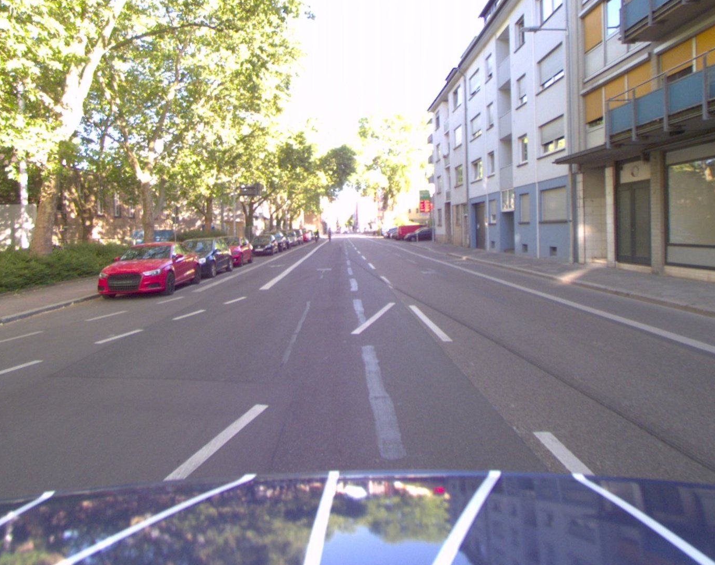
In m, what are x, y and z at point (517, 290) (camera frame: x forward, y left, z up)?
(12.88, -4.19, -0.14)

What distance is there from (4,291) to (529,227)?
66.0 feet

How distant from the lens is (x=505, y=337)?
24.5 feet

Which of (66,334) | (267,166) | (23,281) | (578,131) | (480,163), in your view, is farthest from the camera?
(267,166)

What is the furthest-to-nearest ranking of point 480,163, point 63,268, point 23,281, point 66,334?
point 480,163
point 63,268
point 23,281
point 66,334

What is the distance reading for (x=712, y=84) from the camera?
924 cm

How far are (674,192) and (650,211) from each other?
2.94ft

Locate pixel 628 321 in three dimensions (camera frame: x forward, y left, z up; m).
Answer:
(8.89, -4.82, -0.63)

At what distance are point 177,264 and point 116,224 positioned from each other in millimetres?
41830

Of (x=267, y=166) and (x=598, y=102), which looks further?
(x=267, y=166)

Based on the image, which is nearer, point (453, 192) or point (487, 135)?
point (487, 135)

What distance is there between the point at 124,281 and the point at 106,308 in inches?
29.8

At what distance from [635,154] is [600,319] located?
7782mm

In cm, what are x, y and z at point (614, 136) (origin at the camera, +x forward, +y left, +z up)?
(1261, -677, 392)

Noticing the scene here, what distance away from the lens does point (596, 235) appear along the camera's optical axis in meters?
17.2

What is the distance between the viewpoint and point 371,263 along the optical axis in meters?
22.5

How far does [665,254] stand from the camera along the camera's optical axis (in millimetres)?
13317

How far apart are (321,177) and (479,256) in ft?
127

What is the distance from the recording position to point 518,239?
2379 centimetres

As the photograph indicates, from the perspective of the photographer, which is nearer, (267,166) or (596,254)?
(596,254)

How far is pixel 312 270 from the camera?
1937 cm

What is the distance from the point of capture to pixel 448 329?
804 centimetres

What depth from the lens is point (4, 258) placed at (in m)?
13.6
